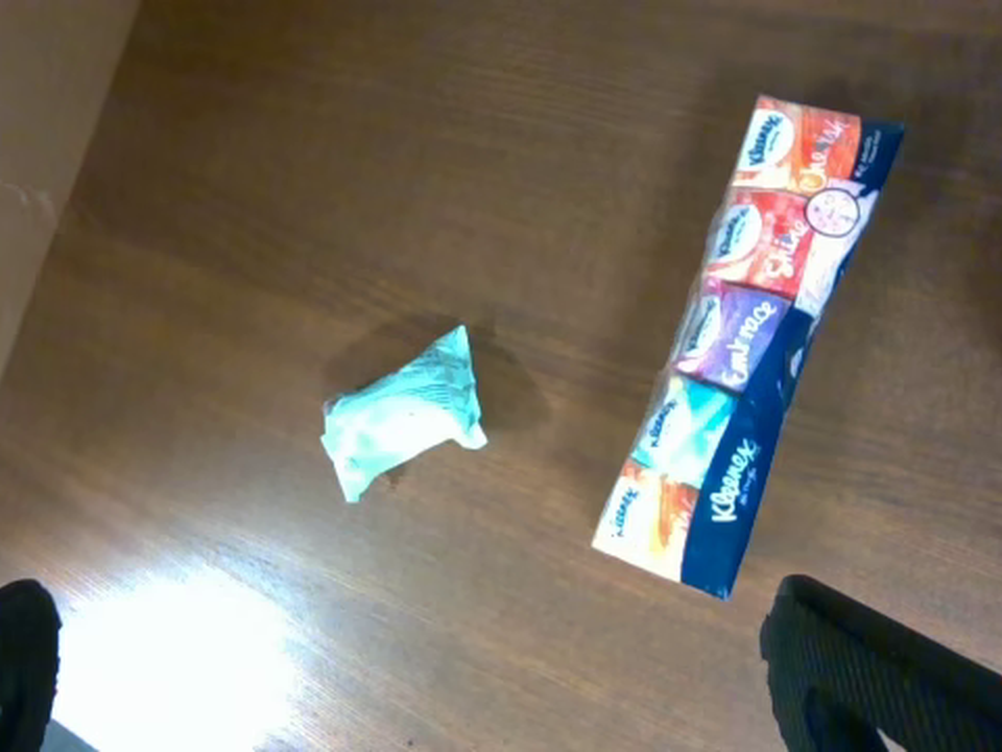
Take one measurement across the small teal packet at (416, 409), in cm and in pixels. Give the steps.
True span ≈ 10.8 cm
Endpoints: (326, 449), (475, 384)
Span in pixels = √((475 - 326)² + (449 - 384)²) = 163 px
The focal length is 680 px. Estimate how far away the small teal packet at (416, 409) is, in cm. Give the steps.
Distance = focal length · true span / span in pixels = 680 · 10.8 / 163 = 45.1 cm
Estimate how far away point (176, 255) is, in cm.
55.4
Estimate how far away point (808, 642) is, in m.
0.074
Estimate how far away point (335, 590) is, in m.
0.474
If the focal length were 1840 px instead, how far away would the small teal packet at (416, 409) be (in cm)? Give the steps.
Distance = focal length · true span / span in pixels = 1840 · 10.8 / 163 = 121.9 cm
